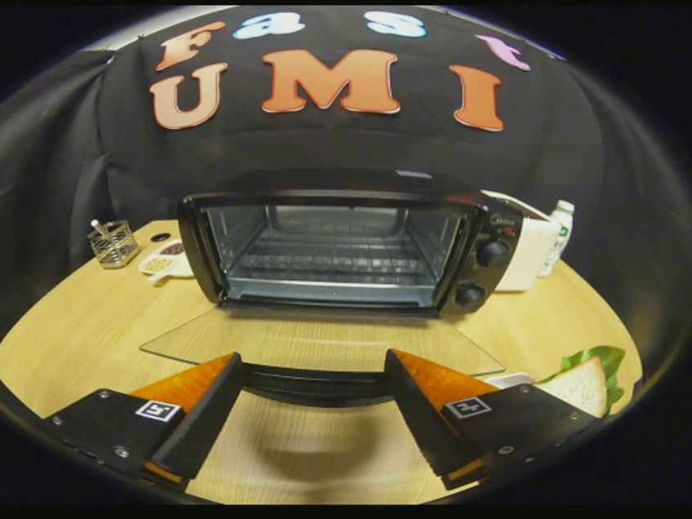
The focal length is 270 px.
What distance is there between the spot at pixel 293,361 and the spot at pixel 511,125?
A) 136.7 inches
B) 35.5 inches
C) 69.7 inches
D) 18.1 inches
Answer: B) 35.5 inches
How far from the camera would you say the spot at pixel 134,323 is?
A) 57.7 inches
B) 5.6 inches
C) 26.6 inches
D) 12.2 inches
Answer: D) 12.2 inches
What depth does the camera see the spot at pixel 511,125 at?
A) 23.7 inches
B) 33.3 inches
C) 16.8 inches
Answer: A) 23.7 inches
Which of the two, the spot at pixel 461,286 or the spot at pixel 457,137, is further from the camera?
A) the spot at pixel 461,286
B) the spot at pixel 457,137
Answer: B) the spot at pixel 457,137
